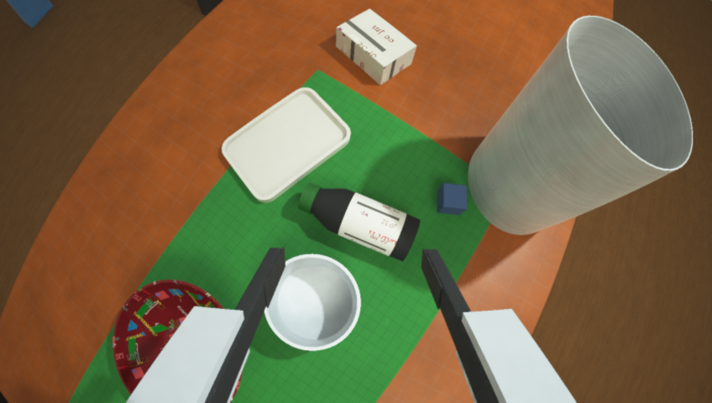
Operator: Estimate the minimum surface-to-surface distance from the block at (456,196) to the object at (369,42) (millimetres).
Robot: 153
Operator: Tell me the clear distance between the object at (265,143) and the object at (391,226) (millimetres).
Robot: 19
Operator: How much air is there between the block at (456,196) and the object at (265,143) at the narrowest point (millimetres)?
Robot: 115
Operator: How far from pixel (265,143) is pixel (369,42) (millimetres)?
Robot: 178
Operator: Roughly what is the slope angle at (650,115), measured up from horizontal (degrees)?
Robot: 90
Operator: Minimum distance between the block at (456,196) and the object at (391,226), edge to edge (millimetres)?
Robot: 30
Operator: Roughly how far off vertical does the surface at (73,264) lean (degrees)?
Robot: 90
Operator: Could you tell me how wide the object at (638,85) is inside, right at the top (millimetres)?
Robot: 133
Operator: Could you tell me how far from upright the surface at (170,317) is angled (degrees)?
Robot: 42
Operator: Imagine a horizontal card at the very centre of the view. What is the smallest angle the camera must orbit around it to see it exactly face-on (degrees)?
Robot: 17
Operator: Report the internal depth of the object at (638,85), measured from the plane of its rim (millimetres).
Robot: 218
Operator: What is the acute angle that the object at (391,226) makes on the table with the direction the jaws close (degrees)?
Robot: 22
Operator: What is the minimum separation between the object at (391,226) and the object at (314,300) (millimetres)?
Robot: 29
